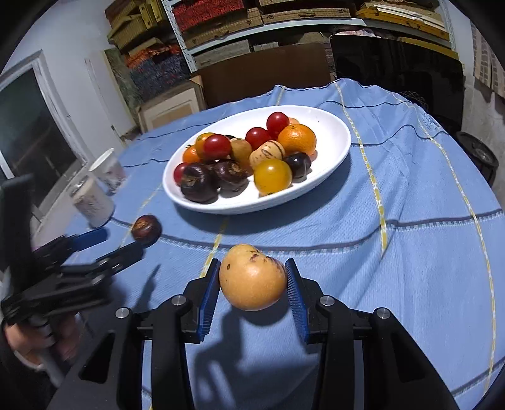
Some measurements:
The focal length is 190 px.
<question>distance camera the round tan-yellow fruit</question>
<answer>Along the camera's viewing axis, the round tan-yellow fruit is 98mm out.</answer>
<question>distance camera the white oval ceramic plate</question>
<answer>Along the camera's viewing axis, the white oval ceramic plate is 249mm out.</answer>
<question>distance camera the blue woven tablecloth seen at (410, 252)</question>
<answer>Along the camera's viewing axis, the blue woven tablecloth is 123mm out.</answer>
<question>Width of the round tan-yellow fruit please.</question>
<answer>A grasp on the round tan-yellow fruit requires a jaw opening of about 39mm.</answer>
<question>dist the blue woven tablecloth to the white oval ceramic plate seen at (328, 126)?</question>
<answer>From the blue woven tablecloth to the white oval ceramic plate it is 206mm.</answer>
